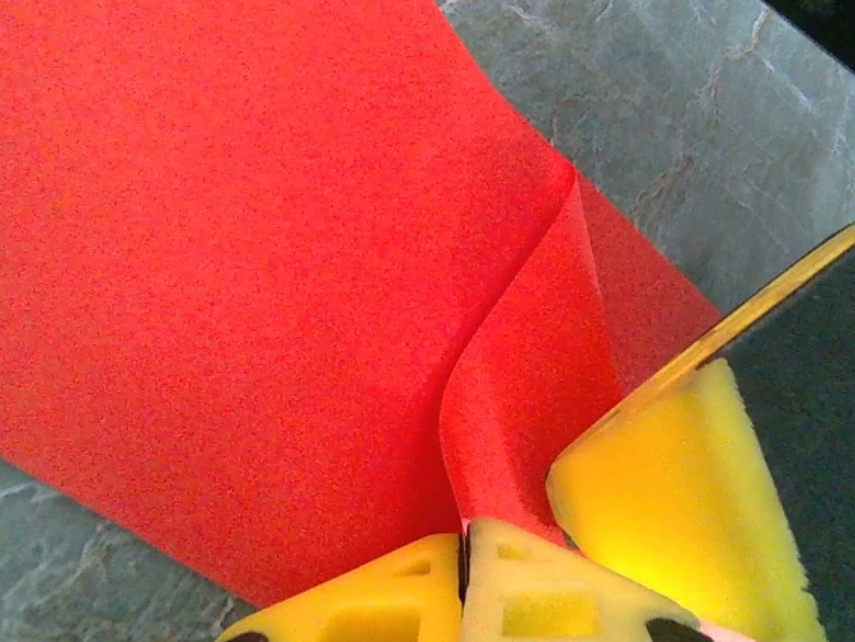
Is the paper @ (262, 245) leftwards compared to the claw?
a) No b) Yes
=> b
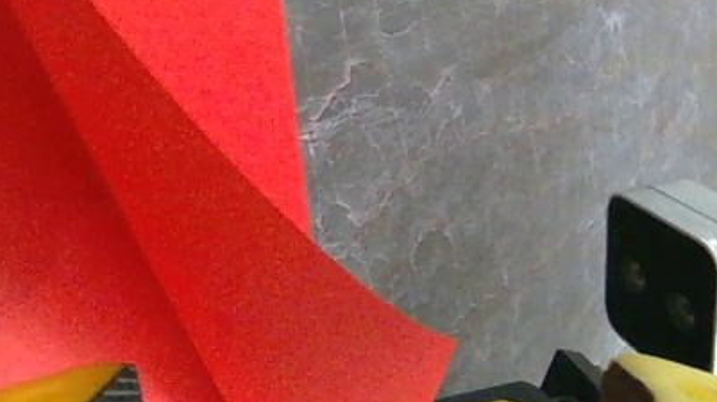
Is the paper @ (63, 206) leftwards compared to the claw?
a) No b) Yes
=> b
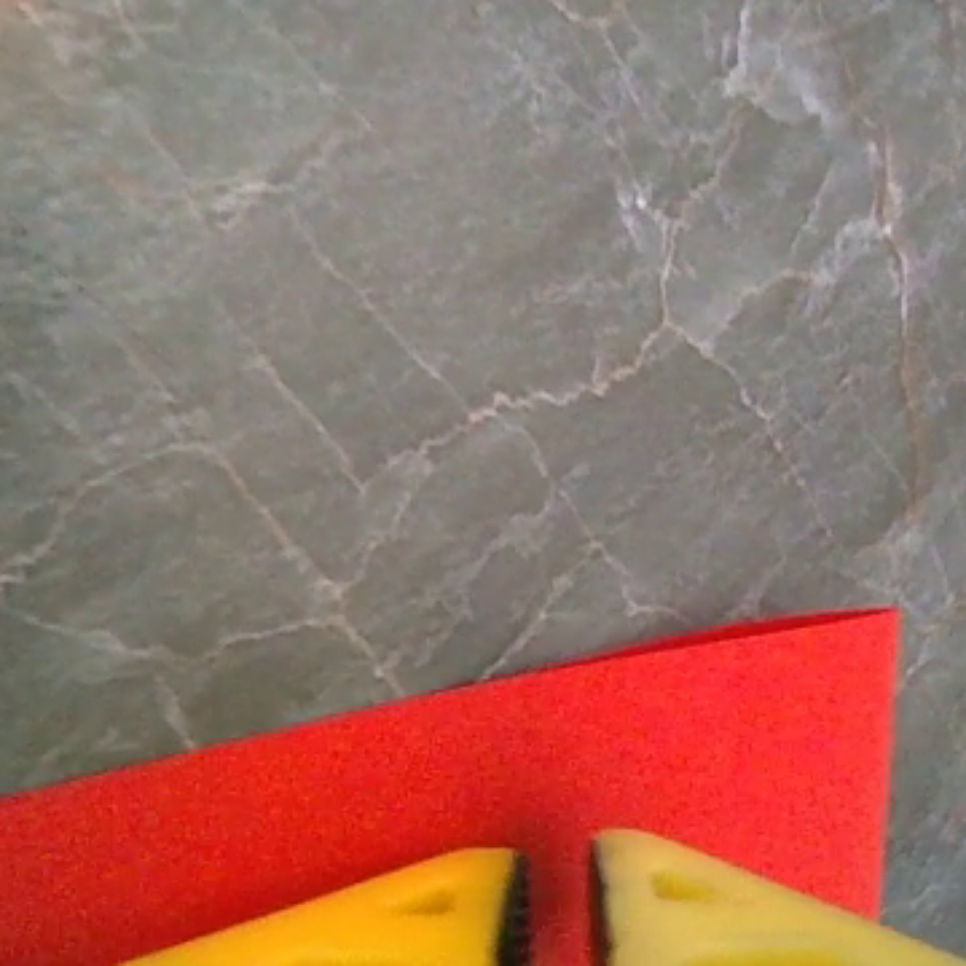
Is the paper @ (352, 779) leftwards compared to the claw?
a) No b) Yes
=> b
